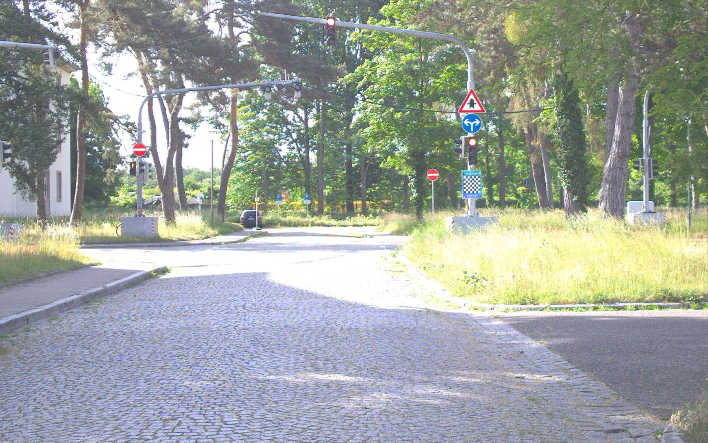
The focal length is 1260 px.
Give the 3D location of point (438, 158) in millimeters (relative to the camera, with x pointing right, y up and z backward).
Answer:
(4400, 2902, -63810)

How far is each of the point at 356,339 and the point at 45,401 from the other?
16.1 feet

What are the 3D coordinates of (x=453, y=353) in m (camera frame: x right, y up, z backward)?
(1.06, -1.40, -13.09)

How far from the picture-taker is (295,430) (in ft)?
28.1

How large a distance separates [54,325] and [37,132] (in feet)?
114

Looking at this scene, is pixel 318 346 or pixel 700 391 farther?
pixel 318 346

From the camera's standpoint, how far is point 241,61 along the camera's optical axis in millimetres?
59212

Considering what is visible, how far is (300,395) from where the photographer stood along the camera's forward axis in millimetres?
10017

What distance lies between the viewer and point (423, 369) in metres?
11.8

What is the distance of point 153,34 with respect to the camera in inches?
2274

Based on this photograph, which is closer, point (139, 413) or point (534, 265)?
point (139, 413)

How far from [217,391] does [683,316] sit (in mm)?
8762

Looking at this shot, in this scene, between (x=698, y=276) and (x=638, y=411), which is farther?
(x=698, y=276)

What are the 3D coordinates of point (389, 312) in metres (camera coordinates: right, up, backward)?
(0.53, -1.33, -17.61)

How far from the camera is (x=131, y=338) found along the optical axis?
1449 cm

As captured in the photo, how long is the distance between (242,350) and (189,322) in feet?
11.5

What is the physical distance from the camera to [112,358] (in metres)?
12.5

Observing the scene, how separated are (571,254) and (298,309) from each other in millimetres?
7138

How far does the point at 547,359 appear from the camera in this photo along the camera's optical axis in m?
12.9

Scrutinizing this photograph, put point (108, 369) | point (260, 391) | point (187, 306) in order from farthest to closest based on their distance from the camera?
point (187, 306), point (108, 369), point (260, 391)

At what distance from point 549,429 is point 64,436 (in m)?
3.32

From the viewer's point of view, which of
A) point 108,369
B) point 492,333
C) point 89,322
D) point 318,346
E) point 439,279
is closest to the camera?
point 108,369

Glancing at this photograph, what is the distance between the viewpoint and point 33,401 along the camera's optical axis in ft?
32.7
